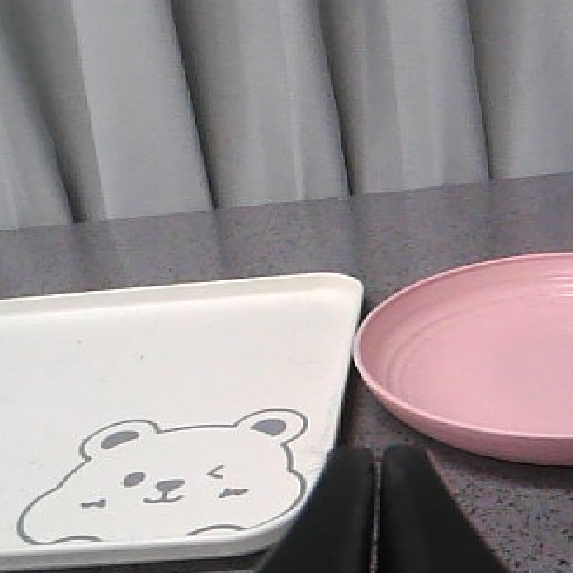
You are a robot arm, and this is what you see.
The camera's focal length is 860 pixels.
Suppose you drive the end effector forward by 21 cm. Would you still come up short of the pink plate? yes
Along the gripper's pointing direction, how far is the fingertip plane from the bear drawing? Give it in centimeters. 21.1 cm
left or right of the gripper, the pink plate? right
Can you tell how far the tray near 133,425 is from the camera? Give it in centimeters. 41.3 cm
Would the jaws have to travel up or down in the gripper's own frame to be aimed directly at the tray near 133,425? down
